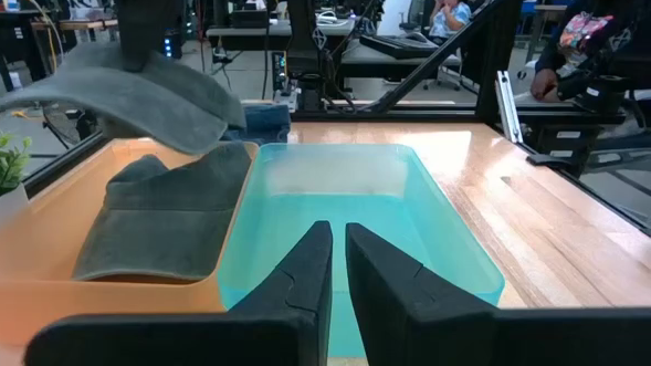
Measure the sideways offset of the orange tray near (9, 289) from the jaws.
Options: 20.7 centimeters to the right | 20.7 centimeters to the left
20.7 centimeters to the left
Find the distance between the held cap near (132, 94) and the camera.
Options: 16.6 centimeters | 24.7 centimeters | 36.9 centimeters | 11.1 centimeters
24.7 centimeters
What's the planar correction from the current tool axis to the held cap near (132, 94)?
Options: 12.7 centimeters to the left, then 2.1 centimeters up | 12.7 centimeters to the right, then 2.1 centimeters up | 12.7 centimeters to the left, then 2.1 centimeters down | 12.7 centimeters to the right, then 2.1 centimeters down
12.7 centimeters to the left, then 2.1 centimeters up
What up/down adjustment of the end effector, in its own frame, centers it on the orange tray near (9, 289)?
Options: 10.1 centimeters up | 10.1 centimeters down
10.1 centimeters down
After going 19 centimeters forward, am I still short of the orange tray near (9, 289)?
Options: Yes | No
No
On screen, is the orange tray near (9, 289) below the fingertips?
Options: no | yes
yes
